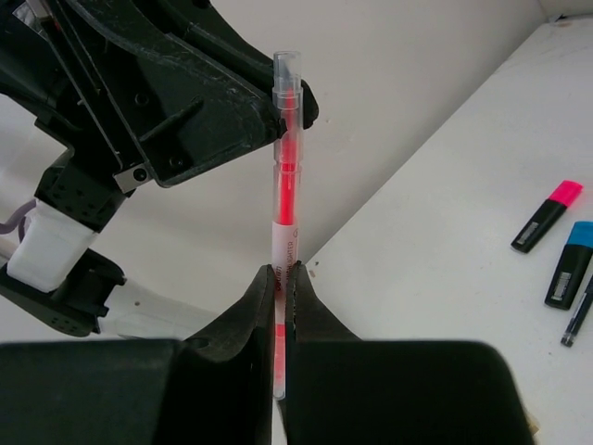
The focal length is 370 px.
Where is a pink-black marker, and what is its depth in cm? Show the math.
Location: (562, 197)
Edges: (517, 249), (575, 182)
Apparent size = √((575 − 517)² + (249 − 182)²) = 89 px
Actual size ≈ 10.7 cm
Depth = focal length × actual size ÷ apparent size = 370 × 10.7 ÷ 89 = 44.5 cm
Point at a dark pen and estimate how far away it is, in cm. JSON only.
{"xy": [579, 314], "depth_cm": 35.9}
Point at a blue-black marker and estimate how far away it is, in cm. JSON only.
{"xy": [577, 252], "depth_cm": 38.8}
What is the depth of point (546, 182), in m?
0.49
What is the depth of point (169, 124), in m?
0.15
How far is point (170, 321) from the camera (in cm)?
46.9
